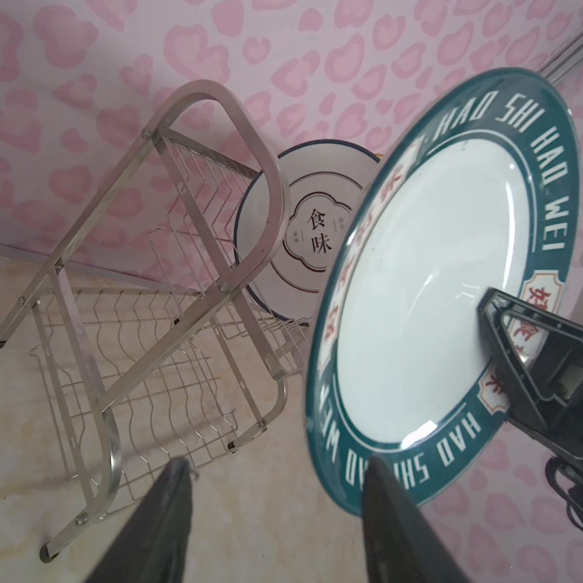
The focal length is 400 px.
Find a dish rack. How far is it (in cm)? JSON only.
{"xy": [133, 325], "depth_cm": 67.0}
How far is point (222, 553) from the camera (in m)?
0.535
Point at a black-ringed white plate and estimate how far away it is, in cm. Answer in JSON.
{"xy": [330, 170], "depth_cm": 46.2}
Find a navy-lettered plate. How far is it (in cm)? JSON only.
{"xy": [463, 221], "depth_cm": 20.0}
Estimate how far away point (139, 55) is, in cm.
49.0
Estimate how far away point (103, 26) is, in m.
0.451
